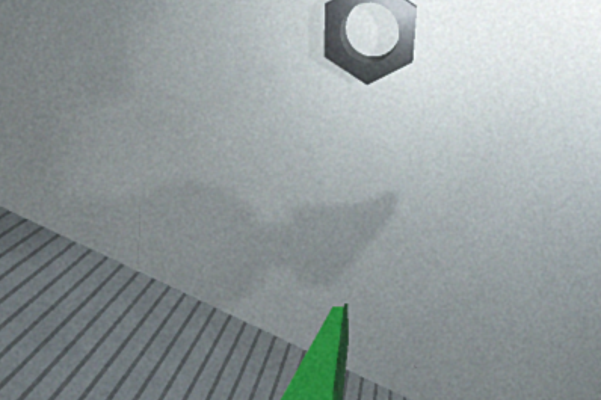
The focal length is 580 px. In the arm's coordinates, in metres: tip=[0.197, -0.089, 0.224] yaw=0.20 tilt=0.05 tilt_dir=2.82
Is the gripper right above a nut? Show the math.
Nut: at (342, 43)
Where the gripper would land: (458, 151)
Error right in the picture: about -0.053 m
Error up in the picture: about 0.054 m
Picture right, in the arm's axes = (cos(yaw), sin(yaw)) = (cos(0.20), sin(0.20)) = (0.980, 0.199)
Picture up, in the arm's axes = (-sin(yaw), cos(yaw)) = (-0.199, 0.980)
Move = error right * picture right + error up * picture up = -0.053 * (0.980, 0.199) + 0.054 * (-0.199, 0.980) = (-0.063, 0.042) m
New position = tip + move = (0.197, -0.089) + (-0.063, 0.042) = (0.134, -0.047) m
Distance to move = sqrt((-0.063)^2 + 0.042^2) = 0.076 m
Lined up (within 0.02 m)? 0.076 >= 0.02, so no
